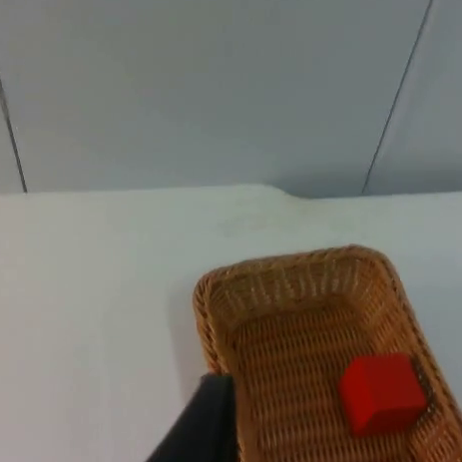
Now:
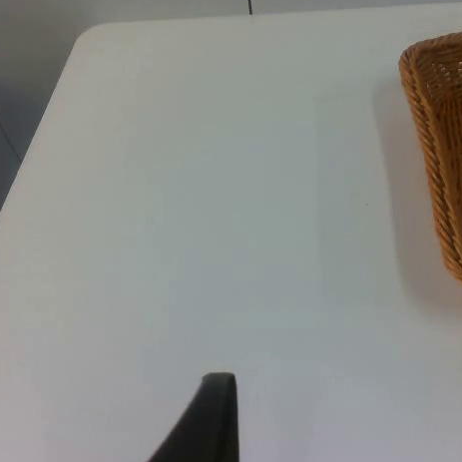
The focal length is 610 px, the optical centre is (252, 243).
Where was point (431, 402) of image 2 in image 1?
out of view
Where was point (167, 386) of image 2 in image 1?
out of view
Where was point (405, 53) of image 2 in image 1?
[199, 287]
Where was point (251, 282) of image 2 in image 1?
out of view
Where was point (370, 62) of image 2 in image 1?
[162, 265]
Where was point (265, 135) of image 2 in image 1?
[45, 376]
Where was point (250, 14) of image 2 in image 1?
[25, 192]
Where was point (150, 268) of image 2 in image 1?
out of view
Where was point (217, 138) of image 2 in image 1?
out of view
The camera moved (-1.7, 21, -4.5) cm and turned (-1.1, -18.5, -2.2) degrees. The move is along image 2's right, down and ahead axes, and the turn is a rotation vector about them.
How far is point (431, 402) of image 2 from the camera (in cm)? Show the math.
Match in image 1: out of view, so can't triangulate
Depth ≈ 41.4 cm
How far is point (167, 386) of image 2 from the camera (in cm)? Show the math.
Match in image 1: out of view, so can't triangulate
Depth ≈ 43.9 cm
